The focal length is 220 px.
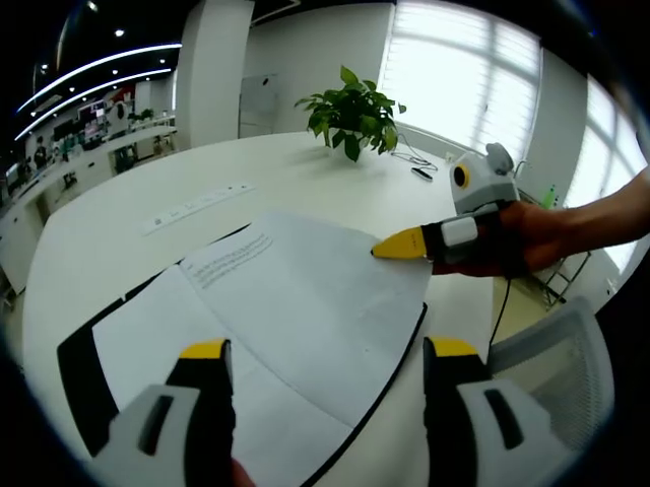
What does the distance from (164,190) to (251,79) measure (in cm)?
322.6

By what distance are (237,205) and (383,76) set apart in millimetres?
2397

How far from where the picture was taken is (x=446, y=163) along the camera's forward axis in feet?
4.498

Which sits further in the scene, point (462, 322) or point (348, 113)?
point (348, 113)

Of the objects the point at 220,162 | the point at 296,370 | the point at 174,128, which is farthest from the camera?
the point at 174,128

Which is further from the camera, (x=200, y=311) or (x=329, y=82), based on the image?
(x=329, y=82)

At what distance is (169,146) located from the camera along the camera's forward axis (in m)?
3.429

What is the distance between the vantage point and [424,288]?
191 mm

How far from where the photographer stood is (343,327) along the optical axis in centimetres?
22.6

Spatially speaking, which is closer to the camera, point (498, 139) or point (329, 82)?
point (498, 139)

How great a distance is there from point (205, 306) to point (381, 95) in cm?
85.9

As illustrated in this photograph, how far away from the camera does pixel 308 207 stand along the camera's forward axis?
0.451m

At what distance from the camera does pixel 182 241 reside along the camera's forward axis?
30.6 cm

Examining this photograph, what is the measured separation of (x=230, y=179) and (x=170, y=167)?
31.6 centimetres

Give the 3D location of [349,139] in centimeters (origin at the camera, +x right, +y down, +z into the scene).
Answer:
(7.8, -36.1, 68.0)

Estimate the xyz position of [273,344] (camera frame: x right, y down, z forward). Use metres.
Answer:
(-0.055, 0.104, 0.198)

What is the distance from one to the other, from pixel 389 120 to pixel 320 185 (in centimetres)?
43.1

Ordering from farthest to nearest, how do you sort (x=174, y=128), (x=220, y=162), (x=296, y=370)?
(x=174, y=128) → (x=220, y=162) → (x=296, y=370)

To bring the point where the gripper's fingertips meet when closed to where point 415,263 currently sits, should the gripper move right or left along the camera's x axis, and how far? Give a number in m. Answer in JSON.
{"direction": "right", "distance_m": 0.082}

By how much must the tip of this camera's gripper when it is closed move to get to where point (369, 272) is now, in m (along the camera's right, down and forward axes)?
(0.037, -0.030, 0.089)

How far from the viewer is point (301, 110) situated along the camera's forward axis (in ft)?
8.061

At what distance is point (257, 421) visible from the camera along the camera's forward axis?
0.132m

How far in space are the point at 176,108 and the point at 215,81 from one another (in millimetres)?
683

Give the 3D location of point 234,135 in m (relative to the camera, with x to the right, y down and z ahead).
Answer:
(-1.313, -1.522, 2.536)

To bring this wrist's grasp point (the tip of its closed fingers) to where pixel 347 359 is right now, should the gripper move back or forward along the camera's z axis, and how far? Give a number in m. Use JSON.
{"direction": "forward", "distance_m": 0.079}

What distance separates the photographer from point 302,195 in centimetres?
49.8

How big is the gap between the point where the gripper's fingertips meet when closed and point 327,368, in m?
0.095
